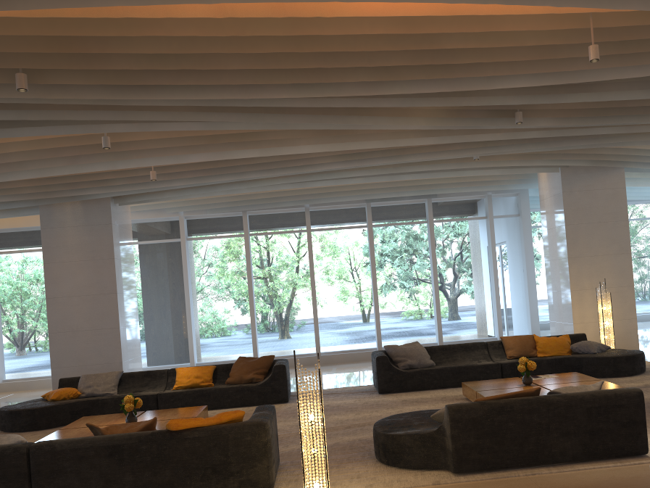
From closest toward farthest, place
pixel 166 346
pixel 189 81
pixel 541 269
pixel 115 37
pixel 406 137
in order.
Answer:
1. pixel 115 37
2. pixel 189 81
3. pixel 406 137
4. pixel 166 346
5. pixel 541 269

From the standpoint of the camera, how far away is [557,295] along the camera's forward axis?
1253 cm

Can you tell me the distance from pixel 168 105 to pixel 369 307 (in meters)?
8.93

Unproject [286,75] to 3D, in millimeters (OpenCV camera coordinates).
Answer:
(-356, -1584, 6177)

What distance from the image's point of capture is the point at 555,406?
5.14m

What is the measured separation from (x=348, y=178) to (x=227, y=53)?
5815 mm

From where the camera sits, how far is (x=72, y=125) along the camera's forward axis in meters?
7.14

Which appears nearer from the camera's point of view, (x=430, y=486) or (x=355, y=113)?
(x=430, y=486)

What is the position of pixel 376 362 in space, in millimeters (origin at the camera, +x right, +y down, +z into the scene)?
(762, 1760, 9416)

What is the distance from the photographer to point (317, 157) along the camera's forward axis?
10.0 m

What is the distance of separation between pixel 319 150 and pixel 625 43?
4.06 metres

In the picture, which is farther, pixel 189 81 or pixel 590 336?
pixel 590 336

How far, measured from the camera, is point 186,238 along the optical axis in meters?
14.4

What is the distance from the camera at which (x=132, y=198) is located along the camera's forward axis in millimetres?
11915

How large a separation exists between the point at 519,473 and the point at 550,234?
851cm

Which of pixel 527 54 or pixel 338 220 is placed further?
pixel 338 220

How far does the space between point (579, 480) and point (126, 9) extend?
5.15 metres

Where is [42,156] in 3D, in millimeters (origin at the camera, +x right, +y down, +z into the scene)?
(-3752, -1148, 8874)

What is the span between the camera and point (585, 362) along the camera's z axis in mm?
9243

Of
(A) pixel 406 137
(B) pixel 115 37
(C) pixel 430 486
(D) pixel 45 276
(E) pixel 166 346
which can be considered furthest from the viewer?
(E) pixel 166 346

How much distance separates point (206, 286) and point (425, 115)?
8136mm

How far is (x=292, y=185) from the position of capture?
38.4 ft

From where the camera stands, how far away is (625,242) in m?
11.9
